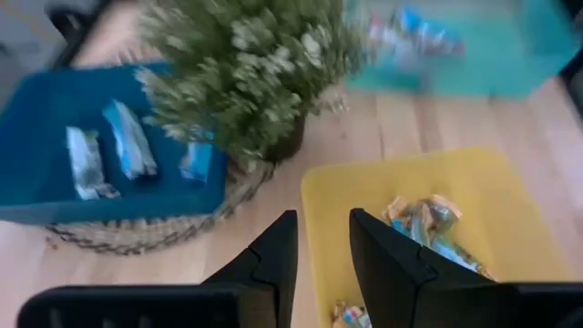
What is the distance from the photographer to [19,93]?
349mm

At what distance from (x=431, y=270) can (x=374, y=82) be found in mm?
347

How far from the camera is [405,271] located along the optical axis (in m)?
0.063

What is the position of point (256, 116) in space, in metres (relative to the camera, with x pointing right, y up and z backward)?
(-0.026, 0.036, -0.208)

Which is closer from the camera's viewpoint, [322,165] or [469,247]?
[469,247]

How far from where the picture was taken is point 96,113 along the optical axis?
40.5cm

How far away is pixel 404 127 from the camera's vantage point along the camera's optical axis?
0.354 metres

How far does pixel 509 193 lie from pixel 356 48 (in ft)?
0.764

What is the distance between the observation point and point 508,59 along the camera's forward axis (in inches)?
11.81

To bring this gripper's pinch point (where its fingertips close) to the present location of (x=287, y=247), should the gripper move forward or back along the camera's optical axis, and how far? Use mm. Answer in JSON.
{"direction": "back", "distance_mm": 35}

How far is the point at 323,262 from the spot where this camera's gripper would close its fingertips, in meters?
0.195

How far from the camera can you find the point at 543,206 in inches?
11.57

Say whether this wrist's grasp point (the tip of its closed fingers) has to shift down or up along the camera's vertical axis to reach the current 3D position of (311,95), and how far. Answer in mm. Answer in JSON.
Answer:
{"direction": "up", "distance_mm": 67}

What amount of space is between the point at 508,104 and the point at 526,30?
0.122m

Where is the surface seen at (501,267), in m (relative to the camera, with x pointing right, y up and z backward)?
(0.194, -0.093, -0.272)

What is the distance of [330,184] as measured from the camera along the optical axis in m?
0.328

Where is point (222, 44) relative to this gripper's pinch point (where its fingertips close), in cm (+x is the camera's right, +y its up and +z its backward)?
(-5.3, 9.4, -6.9)

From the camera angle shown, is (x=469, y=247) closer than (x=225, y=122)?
No

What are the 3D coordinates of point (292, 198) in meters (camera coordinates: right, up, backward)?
(-0.001, -0.034, -0.325)

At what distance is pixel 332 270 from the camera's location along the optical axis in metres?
0.285

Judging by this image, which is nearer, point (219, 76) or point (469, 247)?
point (219, 76)

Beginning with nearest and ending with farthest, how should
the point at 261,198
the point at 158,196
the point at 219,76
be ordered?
the point at 219,76, the point at 158,196, the point at 261,198

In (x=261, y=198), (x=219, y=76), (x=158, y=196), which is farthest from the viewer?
(x=261, y=198)

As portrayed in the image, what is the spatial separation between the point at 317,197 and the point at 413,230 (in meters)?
0.101

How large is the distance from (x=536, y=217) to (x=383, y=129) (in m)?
0.176

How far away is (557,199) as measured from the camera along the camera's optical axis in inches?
11.64

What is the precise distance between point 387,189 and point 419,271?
0.267m
